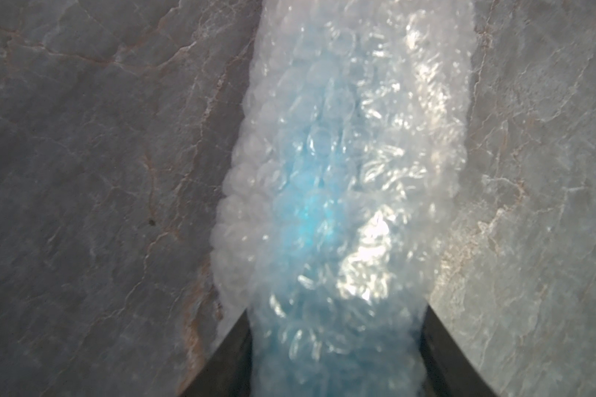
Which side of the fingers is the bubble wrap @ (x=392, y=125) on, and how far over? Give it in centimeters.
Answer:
1.6 centimeters to the right
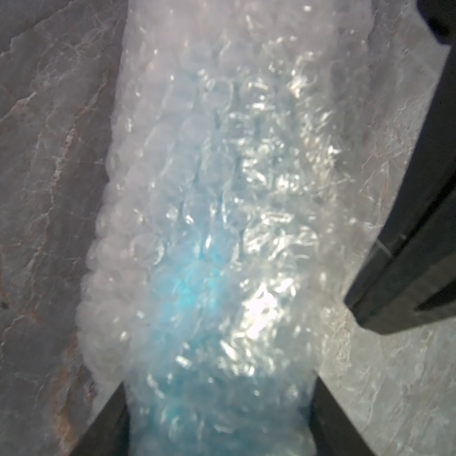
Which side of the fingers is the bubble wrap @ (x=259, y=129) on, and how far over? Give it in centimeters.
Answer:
1.1 centimeters to the right
